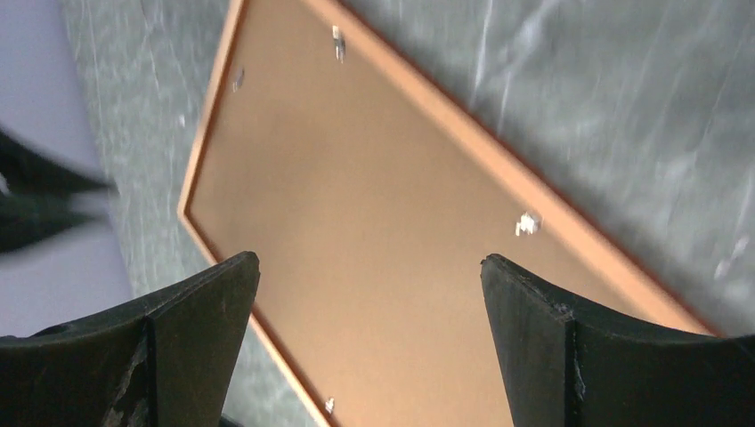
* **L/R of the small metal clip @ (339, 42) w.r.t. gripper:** left
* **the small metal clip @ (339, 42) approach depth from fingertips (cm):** 20.7
